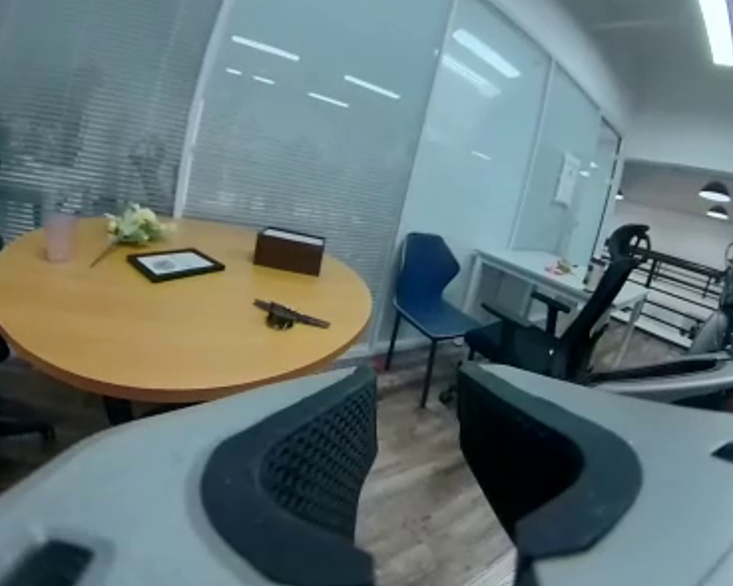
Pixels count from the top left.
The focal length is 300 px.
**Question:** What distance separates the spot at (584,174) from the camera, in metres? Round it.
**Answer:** 2.3 m

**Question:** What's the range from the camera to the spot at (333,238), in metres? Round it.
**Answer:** 1.5 m

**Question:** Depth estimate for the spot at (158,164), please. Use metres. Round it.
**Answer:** 1.0 m

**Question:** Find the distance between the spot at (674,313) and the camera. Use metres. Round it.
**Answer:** 2.7 m

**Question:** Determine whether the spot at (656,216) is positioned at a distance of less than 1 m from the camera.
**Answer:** No

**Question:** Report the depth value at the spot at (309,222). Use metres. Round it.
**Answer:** 1.4 m

